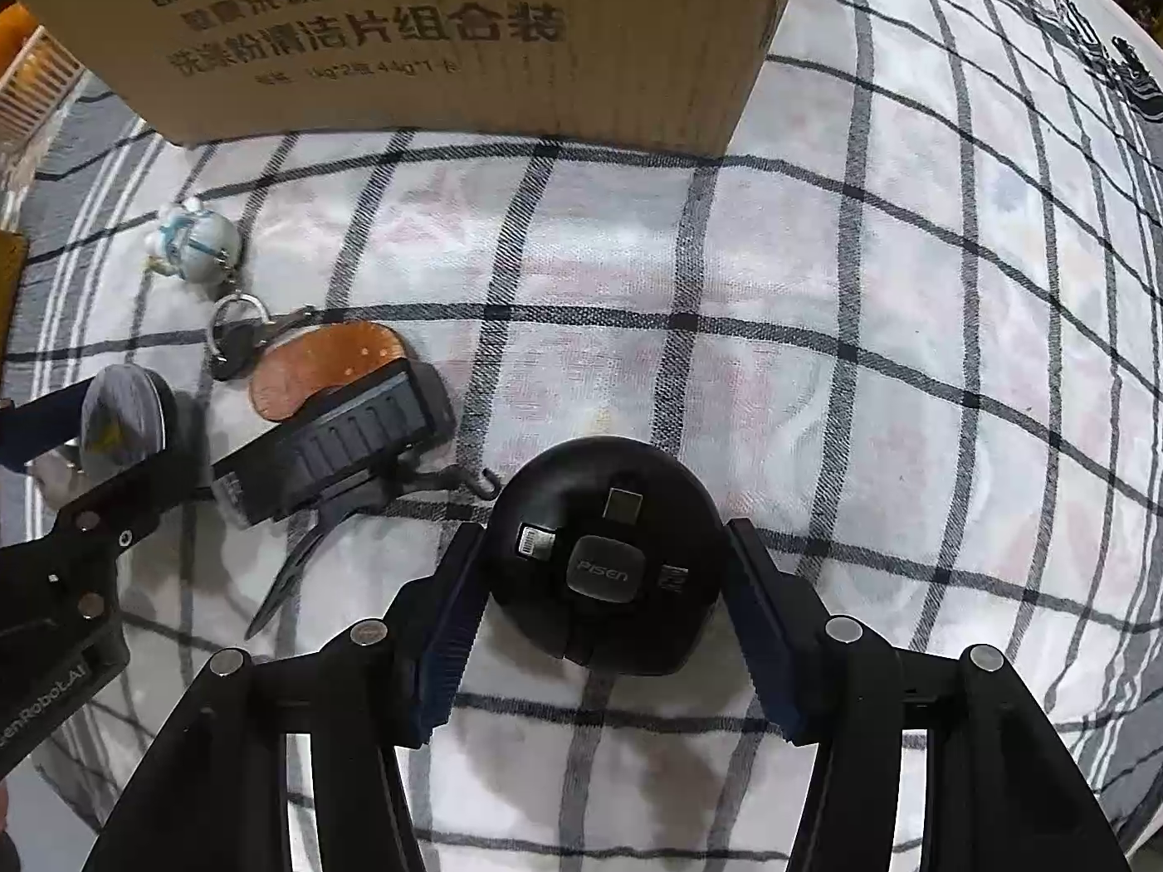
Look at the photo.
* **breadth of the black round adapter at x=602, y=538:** 0.053 metres
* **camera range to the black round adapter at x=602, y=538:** 0.102 metres
